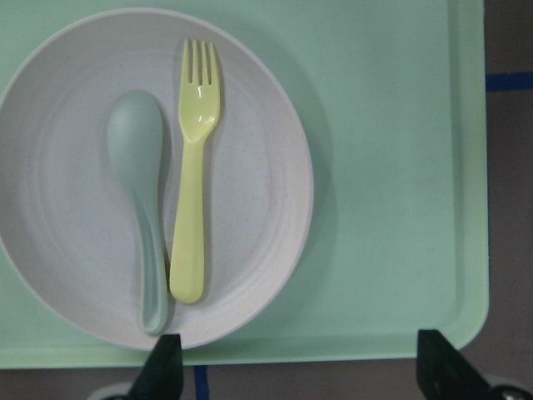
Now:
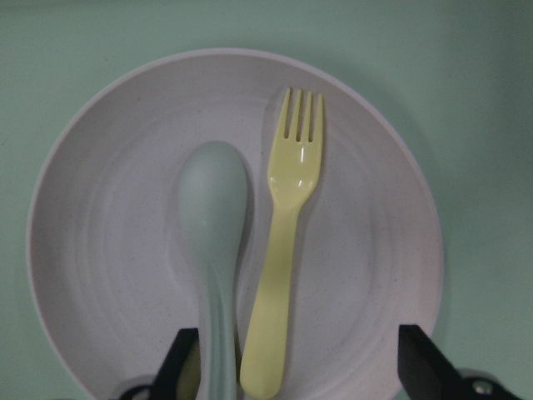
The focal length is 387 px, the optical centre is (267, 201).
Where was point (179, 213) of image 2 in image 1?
[108, 151]
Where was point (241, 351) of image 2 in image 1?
[171, 265]
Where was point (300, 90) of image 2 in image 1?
[195, 40]
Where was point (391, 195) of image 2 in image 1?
[276, 124]
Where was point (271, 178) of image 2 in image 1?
[181, 118]
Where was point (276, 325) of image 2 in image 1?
[194, 238]
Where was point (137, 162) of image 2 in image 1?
[73, 112]
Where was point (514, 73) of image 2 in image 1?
[373, 19]
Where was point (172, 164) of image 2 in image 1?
[102, 111]
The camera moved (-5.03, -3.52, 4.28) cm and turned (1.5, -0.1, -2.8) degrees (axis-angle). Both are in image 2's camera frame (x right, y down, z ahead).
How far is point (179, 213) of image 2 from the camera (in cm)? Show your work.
Match in image 1: (108, 151)
Lens distortion: small
Corrected for the turn = (108, 151) rotated by (-1.5, 0.1, 2.8) degrees = (112, 154)
Parallax in x = 112 - 179 = -67 px
Pixels from centre = 112 - 267 = -155 px
Depth = (focal length · move right - pixels from centre · move ahead) / parallax = (387 · (-5.03) - (-155) · 4.28) / (-67) = (-1946.61 - (-663.4)) / (-67) = -1283.21 / (-67) = 19.2 cm
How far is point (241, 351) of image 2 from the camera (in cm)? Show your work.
Match in image 1: (171, 265)
Lens distortion: small
Corrected for the turn = (171, 265) rotated by (-1.5, 0.1, 2.8) degrees = (168, 271)
Parallax in y = 271 - 351 = -80 px
Pixels from centre = 271 - 201 = 70 px
Depth = (focal length · move down - pixels from centre · move ahead) / parallax = (387 · (-3.52) - 70 · 4.28) / (-80) = (-1362.24 - 299.6) / (-80) = -1661.84 / (-80) = 20.8 cm
